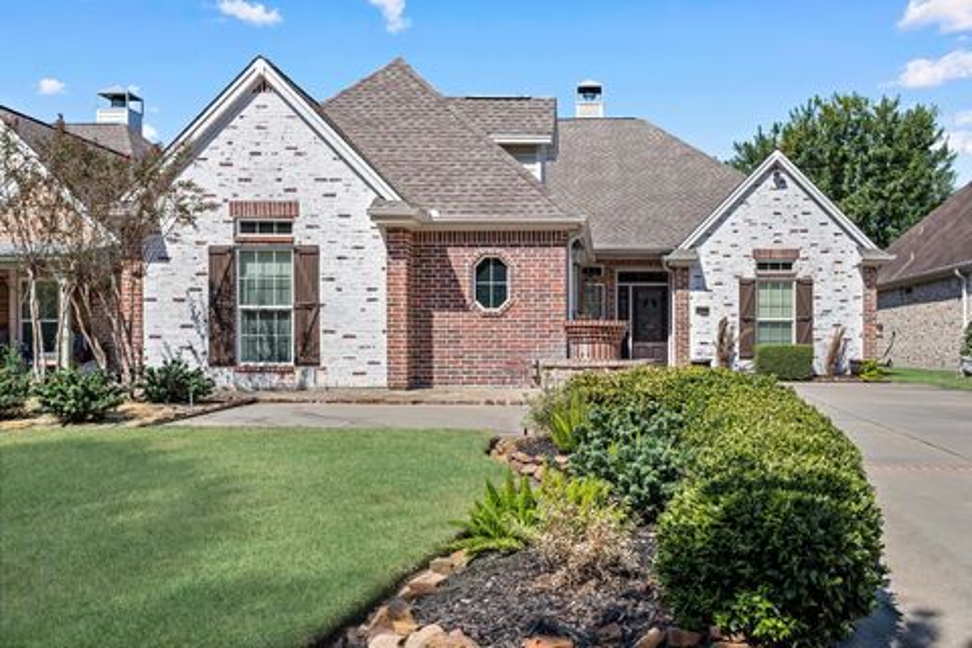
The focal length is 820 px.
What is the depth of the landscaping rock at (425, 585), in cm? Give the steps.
Opposite edges: (400, 597), (440, 572)
Real size ≈ 24.5 cm
Apparent size = √((440 − 400)² + (597 − 572)²) = 47 px
Distance = focal length × real size / apparent size = 820 × 24.5 / 47 = 427.4 cm
